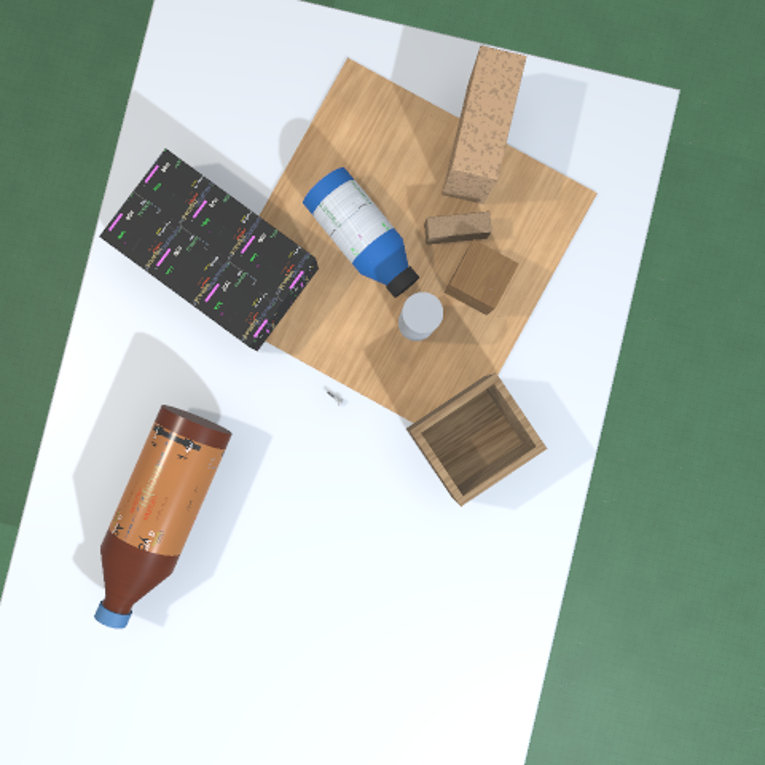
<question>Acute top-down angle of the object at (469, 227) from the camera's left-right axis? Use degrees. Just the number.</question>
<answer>6</answer>
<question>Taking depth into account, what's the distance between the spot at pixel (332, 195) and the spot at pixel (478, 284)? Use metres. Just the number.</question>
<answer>0.15</answer>
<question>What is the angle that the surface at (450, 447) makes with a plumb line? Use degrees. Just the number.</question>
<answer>90</answer>
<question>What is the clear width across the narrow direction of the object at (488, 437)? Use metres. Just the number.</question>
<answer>0.07</answer>
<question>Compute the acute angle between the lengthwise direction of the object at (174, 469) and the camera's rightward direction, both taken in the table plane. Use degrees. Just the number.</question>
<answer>67</answer>
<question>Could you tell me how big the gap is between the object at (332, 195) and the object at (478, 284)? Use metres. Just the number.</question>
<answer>0.03</answer>
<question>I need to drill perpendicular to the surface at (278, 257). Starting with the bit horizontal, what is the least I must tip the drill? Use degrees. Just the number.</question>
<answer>90</answer>
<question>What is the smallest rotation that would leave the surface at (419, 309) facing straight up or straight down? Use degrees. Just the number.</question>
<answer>0</answer>
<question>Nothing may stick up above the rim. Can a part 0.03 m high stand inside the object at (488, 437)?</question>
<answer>yes</answer>
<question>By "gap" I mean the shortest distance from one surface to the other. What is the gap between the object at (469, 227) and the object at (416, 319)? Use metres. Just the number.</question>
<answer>0.06</answer>
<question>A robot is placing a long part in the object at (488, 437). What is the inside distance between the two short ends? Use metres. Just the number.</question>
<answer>0.08</answer>
